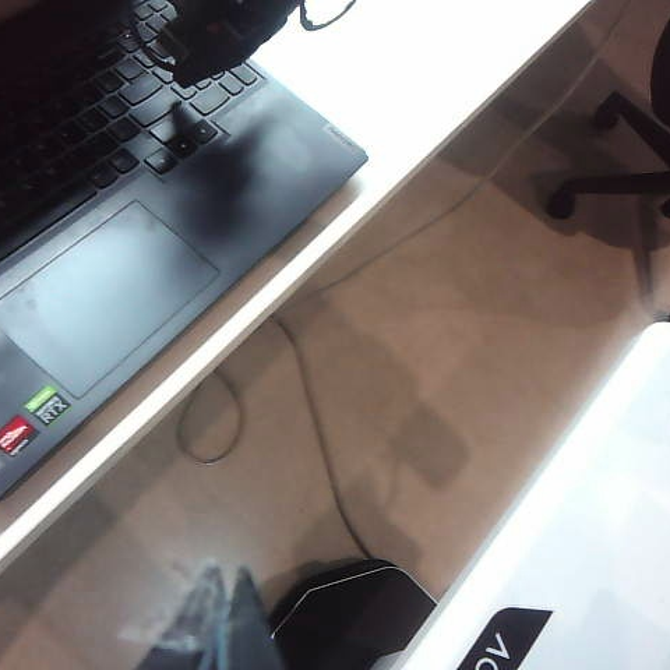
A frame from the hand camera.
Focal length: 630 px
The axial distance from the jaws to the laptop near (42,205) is 324 mm.
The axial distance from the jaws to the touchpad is 275 mm.
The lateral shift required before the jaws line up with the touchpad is 109 mm left.
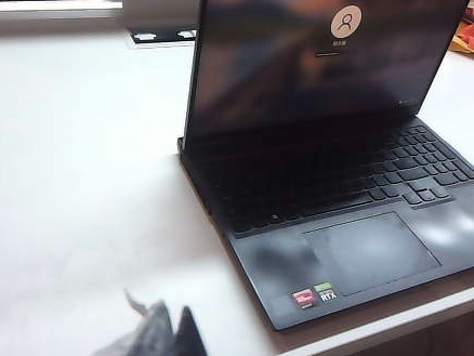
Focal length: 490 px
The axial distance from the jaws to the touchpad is 310 mm.
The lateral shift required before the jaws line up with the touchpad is 160 mm right.
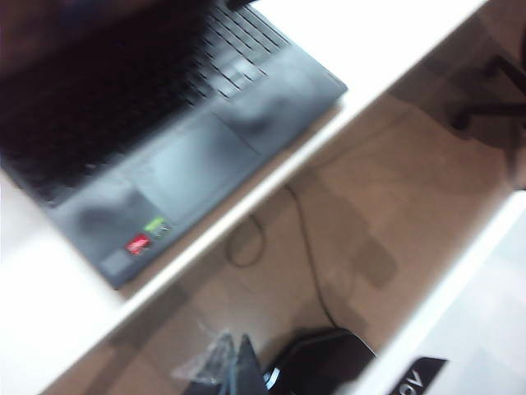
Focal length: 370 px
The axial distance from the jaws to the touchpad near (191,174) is 285 mm.
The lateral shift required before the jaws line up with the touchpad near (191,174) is 75 mm left.
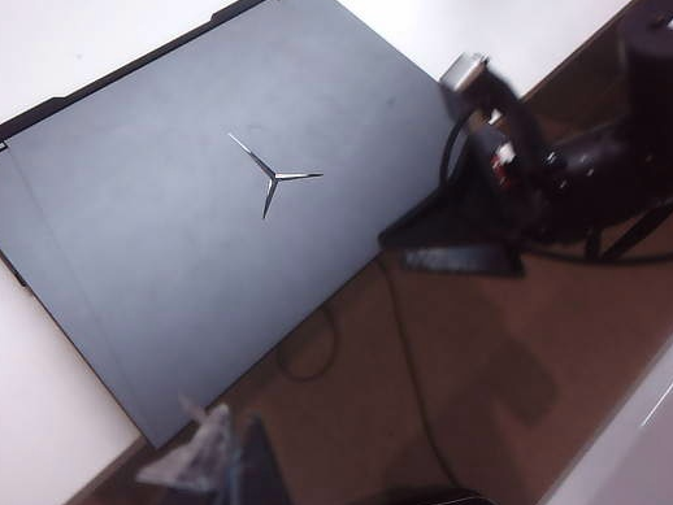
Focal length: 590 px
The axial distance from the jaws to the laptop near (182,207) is 308 mm.
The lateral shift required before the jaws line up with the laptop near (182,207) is 74 mm left.
